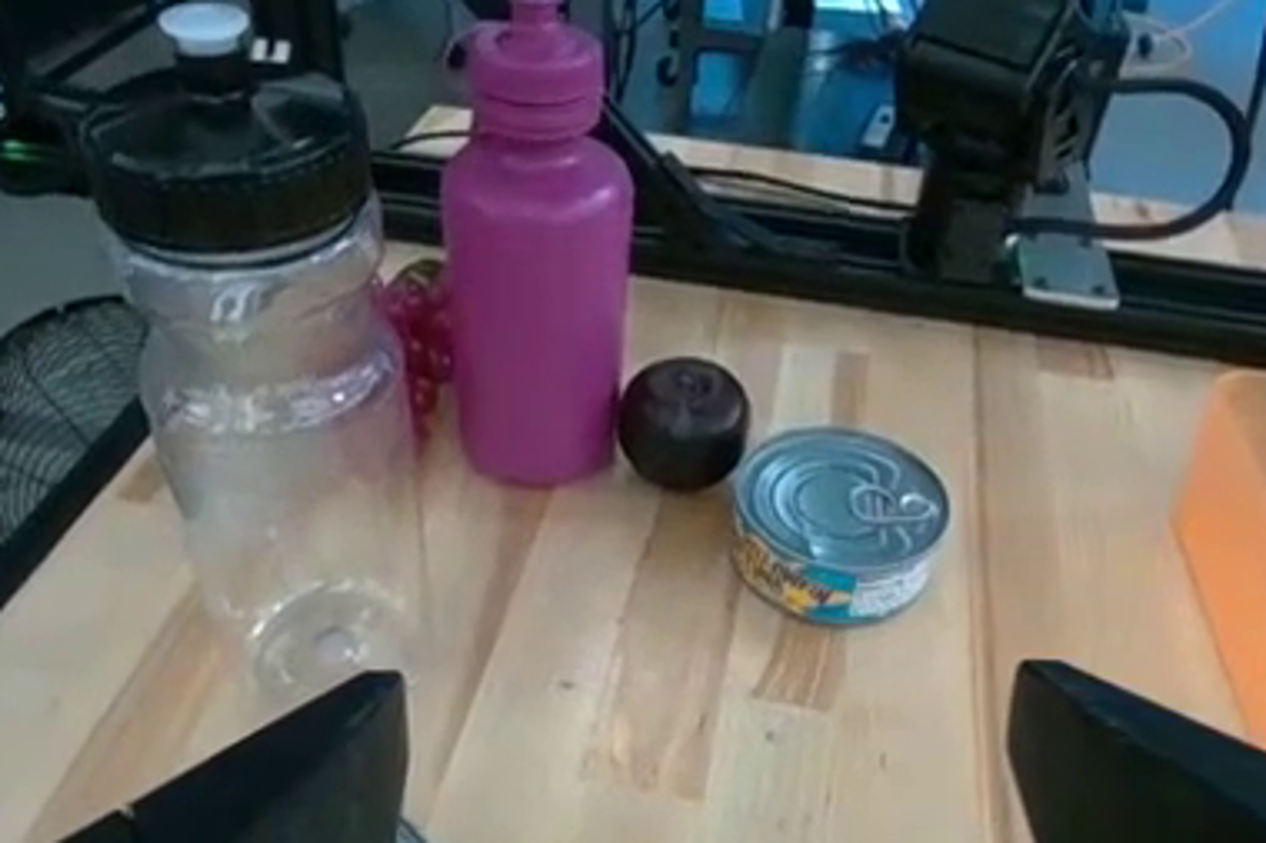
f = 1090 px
the dark round fruit located at (684, 401) measured width: 5.2 centimeters
physical length of the black lid located at (224, 144): 6.4 centimeters
straight-line distance the pink bottle located at (538, 184) to the black lid located at (224, 144): 15.8 centimeters
the dark round fruit located at (684, 401) z-depth: 45.0 centimeters
depth order the black lid located at (224, 144) vs the pink bottle located at (538, 184) - farther: The pink bottle
